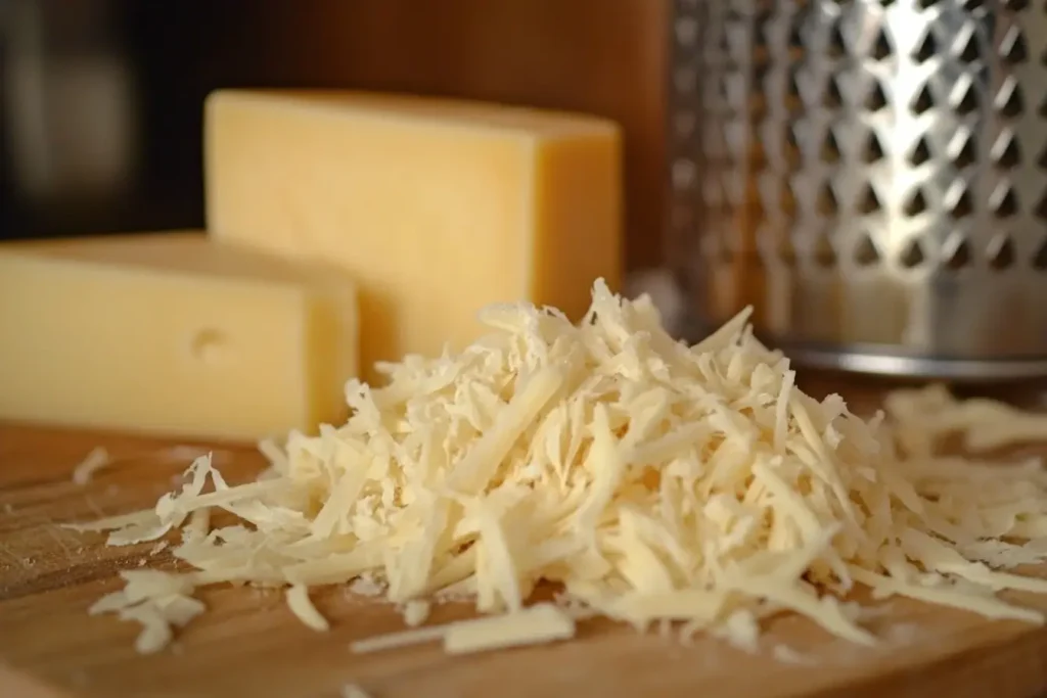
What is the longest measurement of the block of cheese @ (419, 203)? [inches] About 3.7 in
